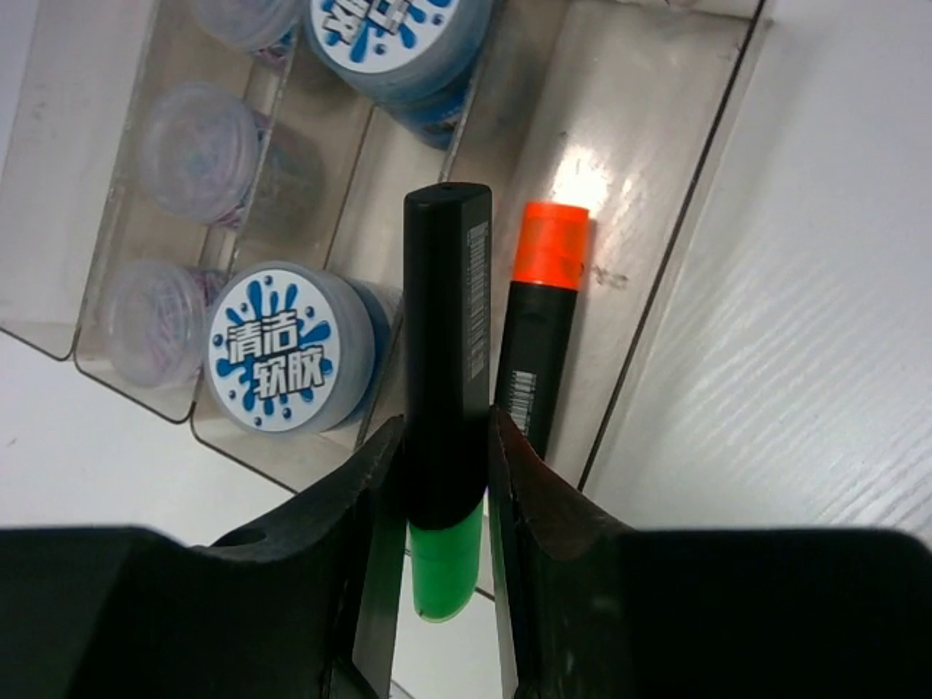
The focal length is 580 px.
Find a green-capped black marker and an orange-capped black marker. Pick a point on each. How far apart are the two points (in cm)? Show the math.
Green-capped black marker: pixel (447, 366), depth ≈ 11.8 cm
Orange-capped black marker: pixel (542, 312), depth ≈ 22.3 cm
Difference in the image plane ≈ 3.8 cm
Depth difference = 22.3 − 11.8 = 10.5 cm
Total distance = √(difference in the image plane² + depth difference²) = √(3.8² + 10.5²) = 11.2 cm
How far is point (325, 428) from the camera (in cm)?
20.7
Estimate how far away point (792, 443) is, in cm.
20.9
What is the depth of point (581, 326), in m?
0.236
